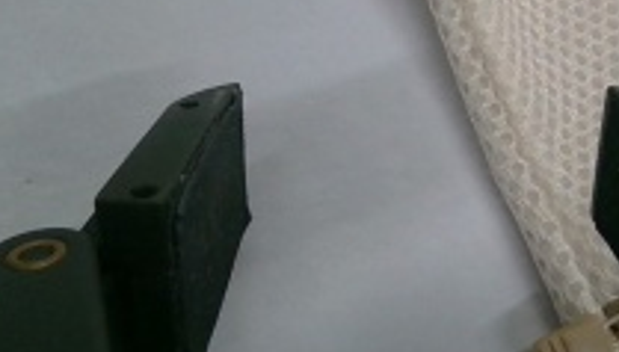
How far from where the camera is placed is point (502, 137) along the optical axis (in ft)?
0.485

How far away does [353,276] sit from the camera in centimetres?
13.9

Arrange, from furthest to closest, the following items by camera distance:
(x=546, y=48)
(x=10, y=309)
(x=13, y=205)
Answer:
(x=546, y=48), (x=13, y=205), (x=10, y=309)

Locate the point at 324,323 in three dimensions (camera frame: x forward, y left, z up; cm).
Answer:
(13.5, -0.3, -3.0)

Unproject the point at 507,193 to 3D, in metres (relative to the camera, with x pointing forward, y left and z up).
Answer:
(0.147, -0.046, -0.004)

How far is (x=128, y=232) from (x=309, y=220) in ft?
0.224

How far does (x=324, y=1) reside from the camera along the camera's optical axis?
0.153 metres

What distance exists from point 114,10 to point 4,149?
37mm

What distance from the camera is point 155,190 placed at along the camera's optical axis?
0.076 m

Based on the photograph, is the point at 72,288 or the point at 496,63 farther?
the point at 496,63

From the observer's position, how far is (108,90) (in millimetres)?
137

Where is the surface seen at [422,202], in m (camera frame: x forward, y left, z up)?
(0.146, -0.026, -0.006)

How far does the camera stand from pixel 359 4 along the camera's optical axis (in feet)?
0.508

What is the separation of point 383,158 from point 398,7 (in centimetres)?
4.0

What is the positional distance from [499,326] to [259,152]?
0.065 m

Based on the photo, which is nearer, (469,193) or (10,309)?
(10,309)

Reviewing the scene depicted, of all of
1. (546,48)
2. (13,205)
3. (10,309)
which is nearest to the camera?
(10,309)

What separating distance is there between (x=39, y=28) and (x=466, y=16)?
96 mm

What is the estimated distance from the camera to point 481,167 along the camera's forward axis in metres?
0.151

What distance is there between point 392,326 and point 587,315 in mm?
43

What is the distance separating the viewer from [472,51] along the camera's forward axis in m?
0.151

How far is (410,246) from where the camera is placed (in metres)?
0.142
